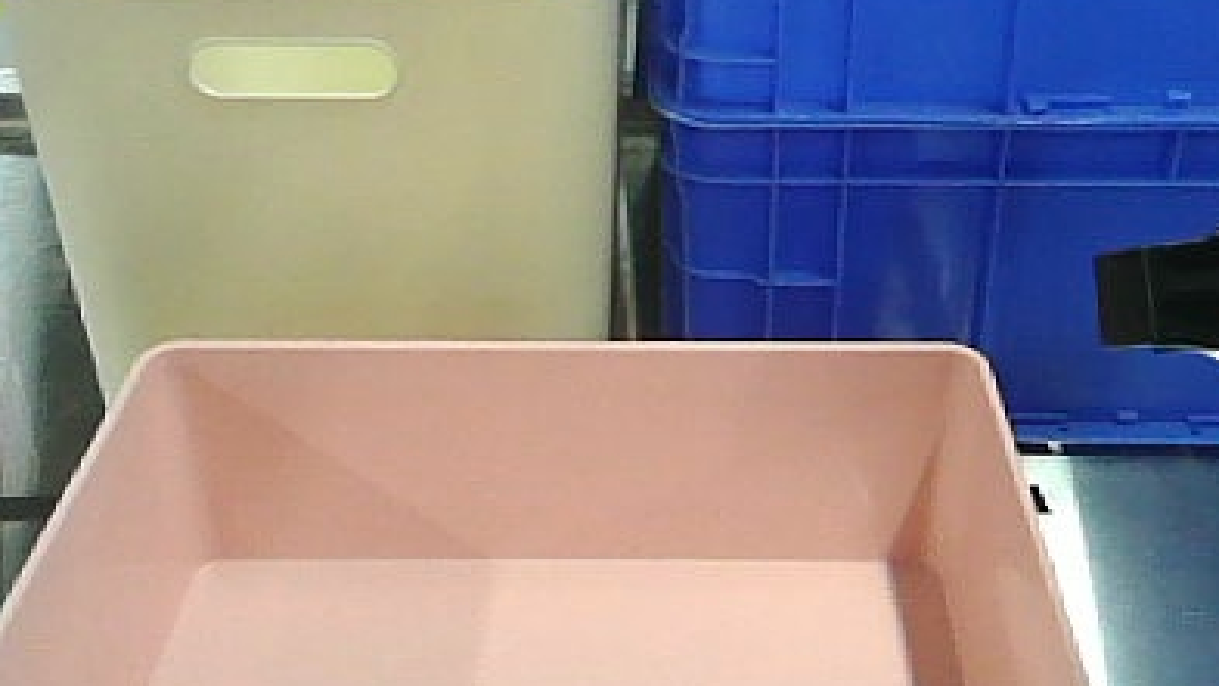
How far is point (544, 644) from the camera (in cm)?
58.0
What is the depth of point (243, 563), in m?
0.617
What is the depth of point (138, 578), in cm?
54.5
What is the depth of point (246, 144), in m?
0.594
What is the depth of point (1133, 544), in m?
0.639
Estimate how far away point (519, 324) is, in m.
0.639
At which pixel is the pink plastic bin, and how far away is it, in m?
(572, 622), 0.589 m
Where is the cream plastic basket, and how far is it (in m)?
(299, 57), 0.947 m
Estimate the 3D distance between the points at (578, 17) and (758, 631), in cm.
24.6
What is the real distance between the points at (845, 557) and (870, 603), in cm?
2.2
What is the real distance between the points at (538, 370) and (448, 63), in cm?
12.2
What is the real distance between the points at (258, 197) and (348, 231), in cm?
3.8
